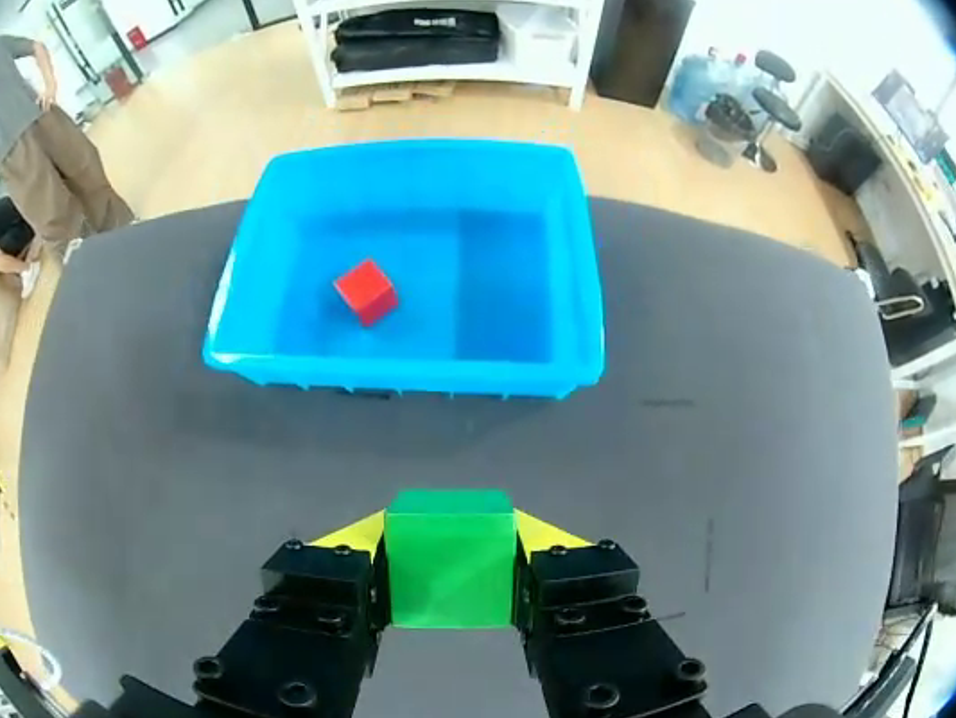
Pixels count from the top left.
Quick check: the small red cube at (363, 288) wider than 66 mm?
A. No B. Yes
A.
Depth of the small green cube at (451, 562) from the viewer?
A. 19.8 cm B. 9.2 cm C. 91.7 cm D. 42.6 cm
B.
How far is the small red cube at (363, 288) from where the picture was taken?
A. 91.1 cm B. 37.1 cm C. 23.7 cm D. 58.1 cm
C.
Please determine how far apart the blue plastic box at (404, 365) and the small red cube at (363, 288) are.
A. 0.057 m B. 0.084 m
B.
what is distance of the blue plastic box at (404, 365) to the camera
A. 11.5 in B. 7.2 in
B.
